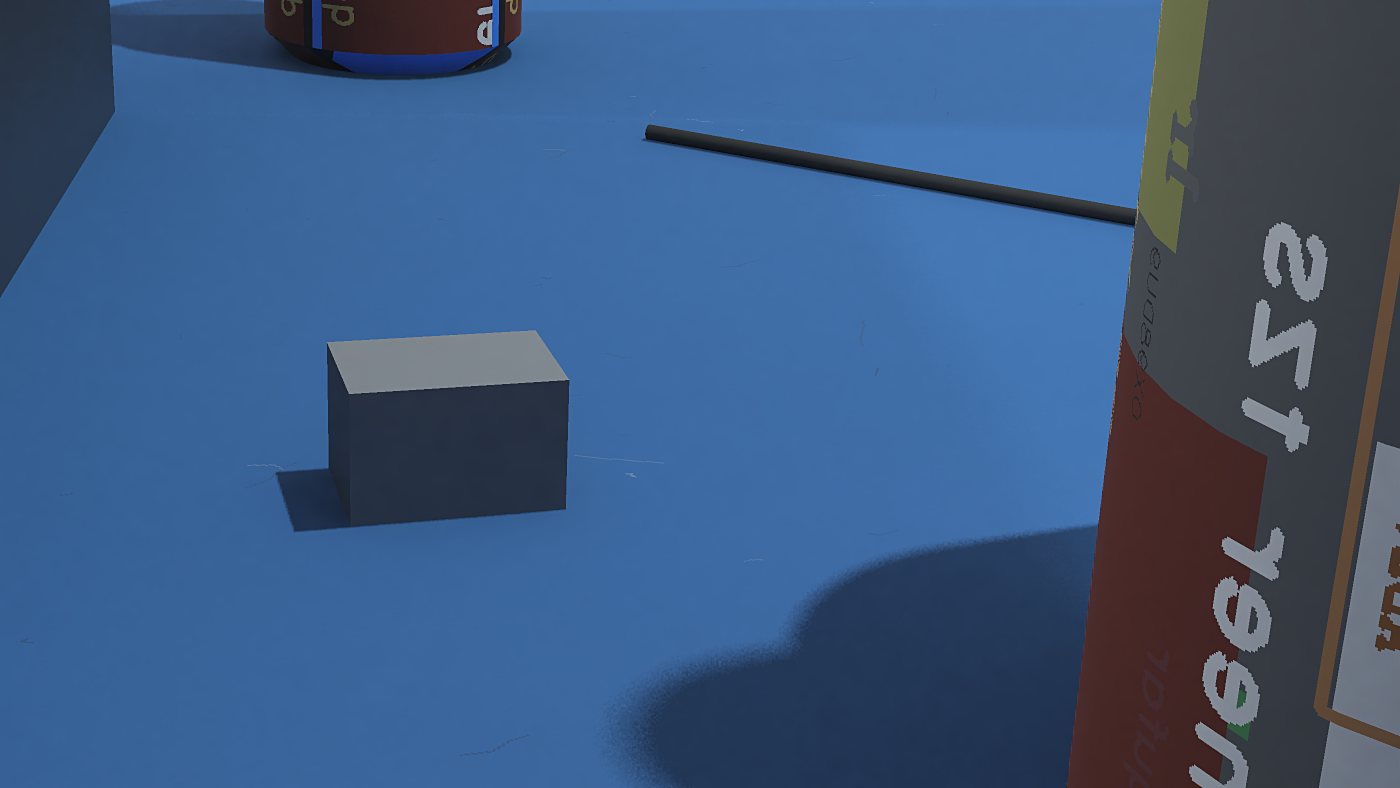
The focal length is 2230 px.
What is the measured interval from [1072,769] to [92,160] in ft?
0.950

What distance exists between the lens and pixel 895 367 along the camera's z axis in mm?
348

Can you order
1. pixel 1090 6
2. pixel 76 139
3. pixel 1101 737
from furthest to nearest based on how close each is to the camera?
pixel 1090 6
pixel 76 139
pixel 1101 737

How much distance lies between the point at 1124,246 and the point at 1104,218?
0.051ft

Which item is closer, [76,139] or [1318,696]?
[1318,696]

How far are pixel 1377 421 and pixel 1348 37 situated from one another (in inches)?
1.05

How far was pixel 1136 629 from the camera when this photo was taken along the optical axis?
0.184m

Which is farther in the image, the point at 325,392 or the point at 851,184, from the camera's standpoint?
the point at 851,184

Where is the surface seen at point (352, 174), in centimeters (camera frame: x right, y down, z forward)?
(-6.8, -4.3, 43.6)

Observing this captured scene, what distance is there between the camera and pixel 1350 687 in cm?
16.3

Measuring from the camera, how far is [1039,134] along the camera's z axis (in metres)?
0.491

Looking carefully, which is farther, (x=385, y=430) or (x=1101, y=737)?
(x=385, y=430)

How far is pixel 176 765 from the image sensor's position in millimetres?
228

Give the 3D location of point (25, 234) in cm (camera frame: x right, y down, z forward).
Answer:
(-11.4, -2.7, 37.9)

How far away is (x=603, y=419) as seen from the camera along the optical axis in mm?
322

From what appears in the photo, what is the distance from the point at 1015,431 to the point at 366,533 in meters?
0.099

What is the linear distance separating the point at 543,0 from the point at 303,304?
25.8 cm

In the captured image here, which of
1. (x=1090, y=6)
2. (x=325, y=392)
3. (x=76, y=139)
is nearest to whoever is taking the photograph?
(x=325, y=392)

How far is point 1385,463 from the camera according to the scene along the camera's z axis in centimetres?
15.6

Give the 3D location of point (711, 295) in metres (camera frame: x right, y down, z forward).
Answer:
(0.002, -0.017, 0.377)

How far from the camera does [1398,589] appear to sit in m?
0.158

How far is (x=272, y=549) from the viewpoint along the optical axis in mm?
277

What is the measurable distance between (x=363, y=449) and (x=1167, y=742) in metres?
0.130
